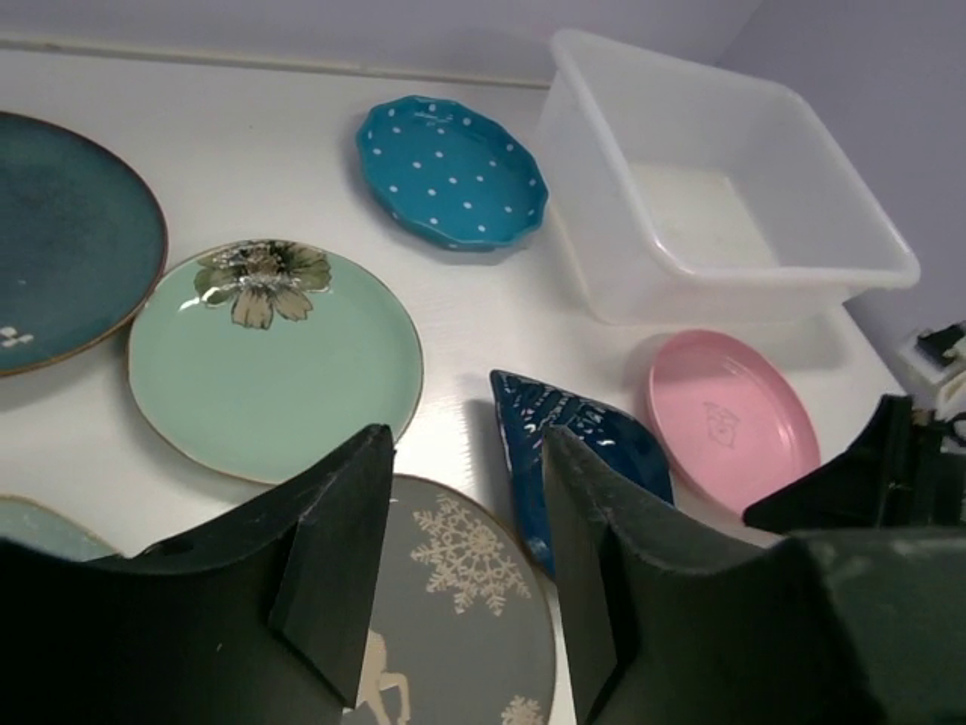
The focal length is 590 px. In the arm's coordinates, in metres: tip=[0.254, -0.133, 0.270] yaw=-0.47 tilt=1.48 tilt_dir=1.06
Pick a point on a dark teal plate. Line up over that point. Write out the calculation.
Dark teal plate: at (82, 222)
Going straight down, the gripper lands at: (316, 621)
Error right in the image: about -0.200 m
Error up in the image: about 0.242 m
Image right, in the arm's axes = (cos(yaw), sin(yaw)) = (cos(-0.47), sin(-0.47)) = (0.892, -0.453)
Image up, in the arm's axes = (-sin(yaw), cos(yaw)) = (0.453, 0.892)
Move = error right * image right + error up * image up = -0.200 * (0.892, -0.453) + 0.242 * (0.453, 0.892) = (-0.069, 0.306) m
Target = tip + move = (0.254, -0.133) + (-0.069, 0.306) = (0.185, 0.173) m
Distance to move = sqrt((-0.069)^2 + 0.306^2) = 0.314 m
Lined up before the move (within 0.02 m)? 0.314 >= 0.02, so no
